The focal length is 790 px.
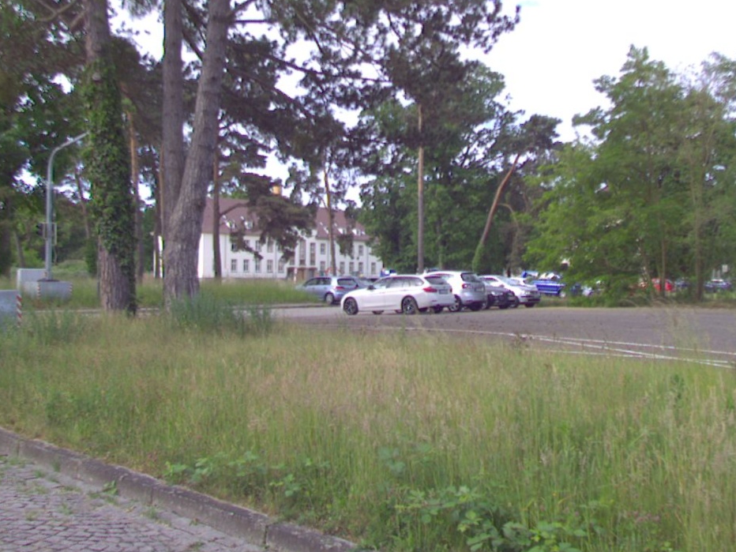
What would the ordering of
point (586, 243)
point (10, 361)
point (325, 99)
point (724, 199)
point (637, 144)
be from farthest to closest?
1. point (586, 243)
2. point (637, 144)
3. point (724, 199)
4. point (325, 99)
5. point (10, 361)

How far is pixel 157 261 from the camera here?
16580 mm

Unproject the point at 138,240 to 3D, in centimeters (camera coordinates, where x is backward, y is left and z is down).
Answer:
(-1691, 491, -75)

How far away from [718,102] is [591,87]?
5.07 meters

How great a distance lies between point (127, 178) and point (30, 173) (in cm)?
3361

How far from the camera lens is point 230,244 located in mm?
47852

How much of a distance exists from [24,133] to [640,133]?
3182cm

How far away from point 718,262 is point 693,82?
7.11 meters

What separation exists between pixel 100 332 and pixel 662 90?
2714cm

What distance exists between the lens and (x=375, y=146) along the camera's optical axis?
21106mm

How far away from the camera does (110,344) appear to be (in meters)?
12.7

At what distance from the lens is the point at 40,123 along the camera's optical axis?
42.9m

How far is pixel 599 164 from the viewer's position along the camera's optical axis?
29.9 m

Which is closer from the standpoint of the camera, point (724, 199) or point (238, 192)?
point (724, 199)

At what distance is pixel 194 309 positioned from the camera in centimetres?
1444

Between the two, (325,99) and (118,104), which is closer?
(118,104)

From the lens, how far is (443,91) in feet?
57.1

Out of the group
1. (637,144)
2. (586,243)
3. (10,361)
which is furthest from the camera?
(586,243)

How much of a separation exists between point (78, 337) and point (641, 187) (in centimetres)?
2770

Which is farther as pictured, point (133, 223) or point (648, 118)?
point (648, 118)

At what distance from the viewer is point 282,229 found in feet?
150

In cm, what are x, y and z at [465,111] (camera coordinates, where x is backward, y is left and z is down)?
(-1673, -208, -343)

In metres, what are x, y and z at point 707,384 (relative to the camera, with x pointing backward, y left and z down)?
(-7.37, -3.18, 0.99)
